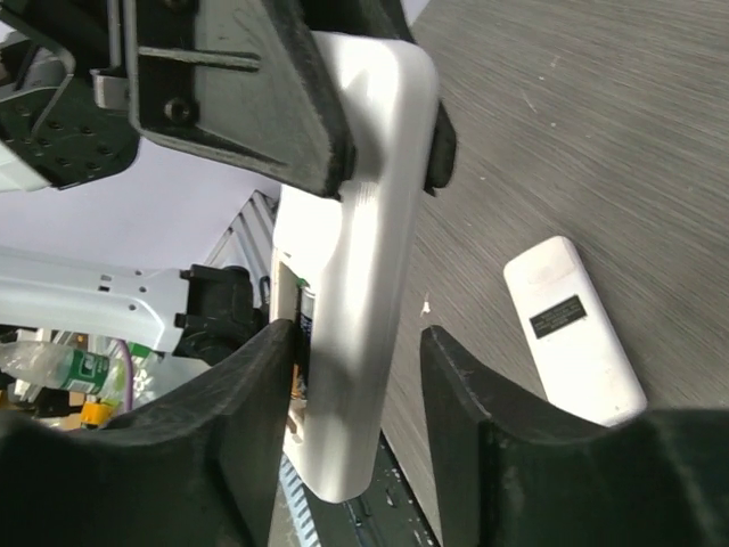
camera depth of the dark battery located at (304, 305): 13 centimetres
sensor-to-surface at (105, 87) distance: 14 centimetres
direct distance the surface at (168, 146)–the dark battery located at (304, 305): 6 centimetres
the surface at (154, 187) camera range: 71 centimetres
